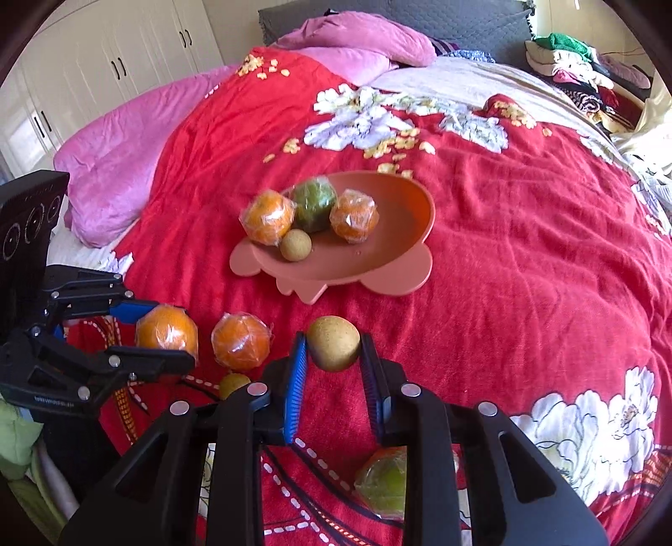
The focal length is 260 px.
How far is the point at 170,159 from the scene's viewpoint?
32.3 cm

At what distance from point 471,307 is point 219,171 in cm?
36.3

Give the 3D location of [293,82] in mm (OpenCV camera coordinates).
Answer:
(-72, -362, 374)

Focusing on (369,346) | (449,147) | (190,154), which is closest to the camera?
(369,346)

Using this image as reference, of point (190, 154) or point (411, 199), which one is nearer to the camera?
point (411, 199)

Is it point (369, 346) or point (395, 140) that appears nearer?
point (369, 346)

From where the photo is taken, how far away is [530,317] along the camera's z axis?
0.122 m

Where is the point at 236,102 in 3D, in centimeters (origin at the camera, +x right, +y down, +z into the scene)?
(-16.1, -29.2, 33.6)

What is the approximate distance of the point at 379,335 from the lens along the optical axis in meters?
0.151

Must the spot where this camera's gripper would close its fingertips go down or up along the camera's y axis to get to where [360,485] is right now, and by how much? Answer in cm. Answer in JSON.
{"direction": "down", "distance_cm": 6.1}

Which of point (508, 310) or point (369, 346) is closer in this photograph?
point (369, 346)

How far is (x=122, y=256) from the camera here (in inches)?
10.73

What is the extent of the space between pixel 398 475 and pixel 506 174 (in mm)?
276

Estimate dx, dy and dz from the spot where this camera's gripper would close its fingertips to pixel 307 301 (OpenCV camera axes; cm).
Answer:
(-1.6, -2.1, 2.9)

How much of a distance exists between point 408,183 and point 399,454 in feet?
0.648

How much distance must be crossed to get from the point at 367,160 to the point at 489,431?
277 millimetres

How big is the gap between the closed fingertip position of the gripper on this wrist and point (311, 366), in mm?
35

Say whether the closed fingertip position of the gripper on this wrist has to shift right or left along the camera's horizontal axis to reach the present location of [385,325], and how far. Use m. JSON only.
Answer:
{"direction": "right", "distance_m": 0.031}

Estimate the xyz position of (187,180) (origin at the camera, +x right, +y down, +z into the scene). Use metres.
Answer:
(-0.230, -0.153, 0.343)

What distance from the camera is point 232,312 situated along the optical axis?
18.9cm

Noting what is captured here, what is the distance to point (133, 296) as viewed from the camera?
14.4 centimetres

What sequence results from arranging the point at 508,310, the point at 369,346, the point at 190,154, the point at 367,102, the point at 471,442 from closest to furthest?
the point at 471,442
the point at 369,346
the point at 508,310
the point at 190,154
the point at 367,102

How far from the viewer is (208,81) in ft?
1.184

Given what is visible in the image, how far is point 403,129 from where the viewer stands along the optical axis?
305mm

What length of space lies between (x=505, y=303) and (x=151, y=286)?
0.300 m

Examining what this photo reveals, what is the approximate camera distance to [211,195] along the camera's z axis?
30.2 centimetres
